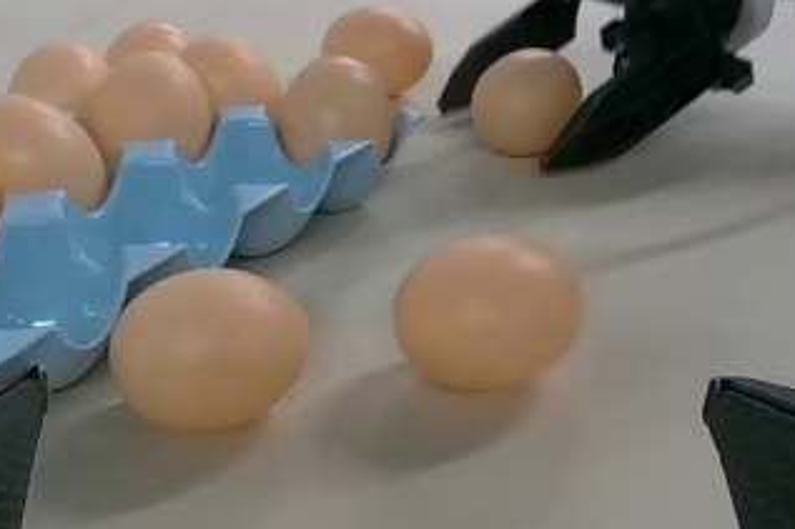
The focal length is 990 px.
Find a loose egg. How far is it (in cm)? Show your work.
Location: (522, 106)
Opposite edges: (490, 150), (554, 54)
Size in pixels = sqrt((554 - 490)^2 + (150 - 54)^2) = 115 px
True size: about 4.3 cm
Distance = focal length * true size / size in pixels = 990 * 4.3 / 115 = 37.0 cm
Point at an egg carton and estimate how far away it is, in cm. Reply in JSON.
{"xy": [46, 251], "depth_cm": 26.5}
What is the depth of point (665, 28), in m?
0.352
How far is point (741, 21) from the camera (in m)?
0.348
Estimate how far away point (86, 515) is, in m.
0.223
